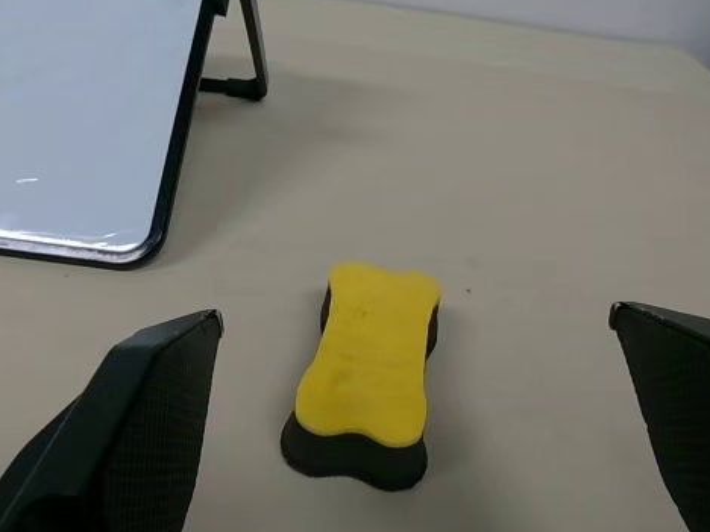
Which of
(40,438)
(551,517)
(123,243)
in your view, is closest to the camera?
(40,438)

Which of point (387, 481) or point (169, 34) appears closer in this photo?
point (387, 481)

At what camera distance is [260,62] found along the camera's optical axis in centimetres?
33.1

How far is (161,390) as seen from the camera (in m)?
0.075

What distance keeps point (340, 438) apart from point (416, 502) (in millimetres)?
27

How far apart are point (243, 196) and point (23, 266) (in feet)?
0.317

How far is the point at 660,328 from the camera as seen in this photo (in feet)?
0.291

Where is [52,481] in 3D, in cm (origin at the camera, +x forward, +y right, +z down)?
(5.9, -3.0, 2.1)

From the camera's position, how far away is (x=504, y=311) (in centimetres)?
23.2

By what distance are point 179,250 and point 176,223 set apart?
19 millimetres

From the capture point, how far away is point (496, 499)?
6.38 inches

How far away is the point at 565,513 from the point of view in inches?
6.21

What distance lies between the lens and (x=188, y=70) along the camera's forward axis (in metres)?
0.250

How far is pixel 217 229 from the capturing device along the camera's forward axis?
0.254 meters

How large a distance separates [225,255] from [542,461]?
0.461 ft

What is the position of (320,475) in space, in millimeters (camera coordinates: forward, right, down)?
(161, -9, 57)

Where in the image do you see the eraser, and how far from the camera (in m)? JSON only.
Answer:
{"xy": [366, 369], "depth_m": 0.175}

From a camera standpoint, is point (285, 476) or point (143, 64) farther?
point (143, 64)
